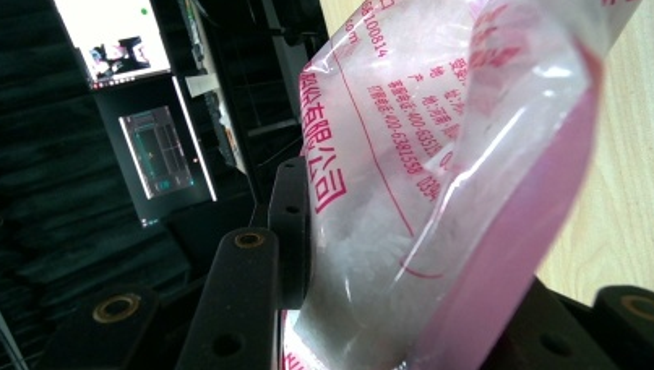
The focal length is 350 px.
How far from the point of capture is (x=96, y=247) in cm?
214.3

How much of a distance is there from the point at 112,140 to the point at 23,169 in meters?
0.743

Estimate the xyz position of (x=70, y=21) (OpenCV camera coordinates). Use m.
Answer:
(-1.141, -0.726, 1.544)

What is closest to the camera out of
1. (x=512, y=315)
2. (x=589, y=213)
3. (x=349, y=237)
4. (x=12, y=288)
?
(x=512, y=315)

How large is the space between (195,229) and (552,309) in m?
2.214

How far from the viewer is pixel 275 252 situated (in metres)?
0.074

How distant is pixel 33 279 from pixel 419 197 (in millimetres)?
2708

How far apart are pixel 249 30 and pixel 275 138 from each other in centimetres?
74.7

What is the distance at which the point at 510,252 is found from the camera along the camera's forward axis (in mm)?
59

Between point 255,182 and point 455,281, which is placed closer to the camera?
point 455,281

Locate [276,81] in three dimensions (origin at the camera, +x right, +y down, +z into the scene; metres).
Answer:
(-0.284, -0.582, 1.991)

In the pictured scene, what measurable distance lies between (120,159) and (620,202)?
191.4 centimetres

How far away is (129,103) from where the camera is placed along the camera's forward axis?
165.9 cm

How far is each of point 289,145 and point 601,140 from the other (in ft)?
5.728

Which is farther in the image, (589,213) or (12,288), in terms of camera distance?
(12,288)

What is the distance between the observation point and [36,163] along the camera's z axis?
1.965 meters

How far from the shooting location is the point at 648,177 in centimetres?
20.3

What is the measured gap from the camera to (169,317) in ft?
0.214

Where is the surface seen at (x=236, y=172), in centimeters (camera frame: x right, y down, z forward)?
(-50.0, -6.7, 193.3)

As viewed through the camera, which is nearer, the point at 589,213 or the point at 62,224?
the point at 589,213

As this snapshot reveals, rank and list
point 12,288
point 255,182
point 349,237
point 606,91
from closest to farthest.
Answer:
point 349,237, point 606,91, point 255,182, point 12,288

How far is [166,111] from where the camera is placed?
170.5cm

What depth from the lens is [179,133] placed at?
174.9 cm
